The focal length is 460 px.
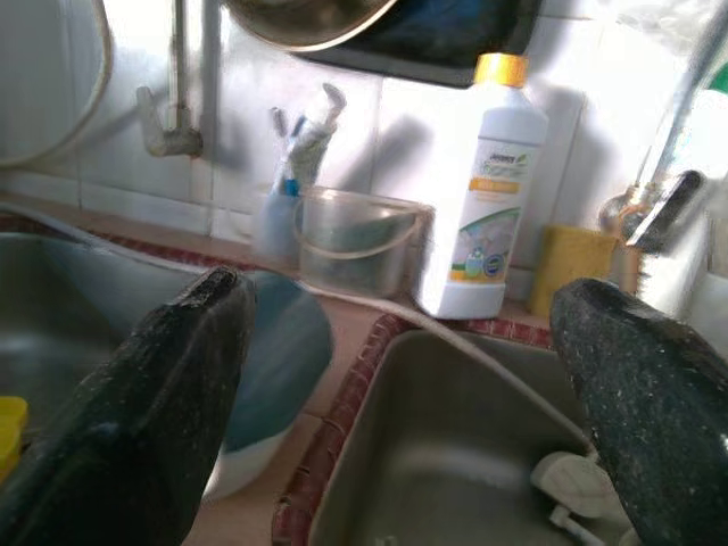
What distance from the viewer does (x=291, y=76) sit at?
1.580 ft

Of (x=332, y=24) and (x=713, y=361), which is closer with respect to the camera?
(x=713, y=361)

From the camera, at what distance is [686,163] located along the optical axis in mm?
379

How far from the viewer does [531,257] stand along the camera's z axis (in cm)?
47.1

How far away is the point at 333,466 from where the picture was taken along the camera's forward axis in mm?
244

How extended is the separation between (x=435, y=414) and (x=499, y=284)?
0.138 m

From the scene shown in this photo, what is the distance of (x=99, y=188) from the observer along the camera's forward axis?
57.4 cm

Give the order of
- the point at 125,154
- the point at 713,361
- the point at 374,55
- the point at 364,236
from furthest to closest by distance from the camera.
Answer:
the point at 125,154 → the point at 374,55 → the point at 364,236 → the point at 713,361

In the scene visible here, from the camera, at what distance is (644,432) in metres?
0.070

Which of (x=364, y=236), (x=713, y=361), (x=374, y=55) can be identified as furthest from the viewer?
(x=374, y=55)

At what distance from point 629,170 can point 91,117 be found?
0.595 meters

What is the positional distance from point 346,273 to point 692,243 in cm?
28.9

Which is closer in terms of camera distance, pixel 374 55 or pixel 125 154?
pixel 374 55

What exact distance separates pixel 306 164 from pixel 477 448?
32.0 cm

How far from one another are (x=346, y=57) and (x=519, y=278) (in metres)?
0.281

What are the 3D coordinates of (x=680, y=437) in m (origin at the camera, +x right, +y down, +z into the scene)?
(0.043, 0.023, 0.063)

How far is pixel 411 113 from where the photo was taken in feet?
1.527

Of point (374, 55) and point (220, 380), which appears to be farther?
point (374, 55)

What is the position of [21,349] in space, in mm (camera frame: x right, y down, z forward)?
(-389, 91, 518)

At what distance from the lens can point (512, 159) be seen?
1.228 feet

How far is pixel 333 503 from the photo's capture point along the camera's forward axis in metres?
0.248

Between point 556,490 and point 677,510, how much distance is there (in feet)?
1.299

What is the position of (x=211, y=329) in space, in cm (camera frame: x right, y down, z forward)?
(-2.5, 1.0, 7.5)
